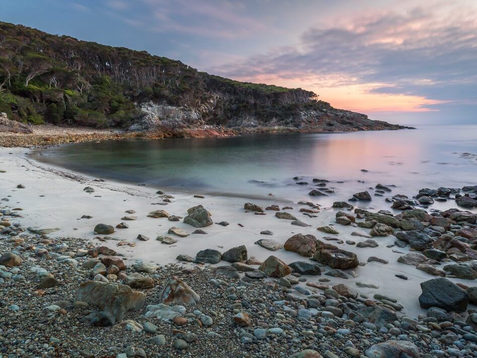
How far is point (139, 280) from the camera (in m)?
3.303
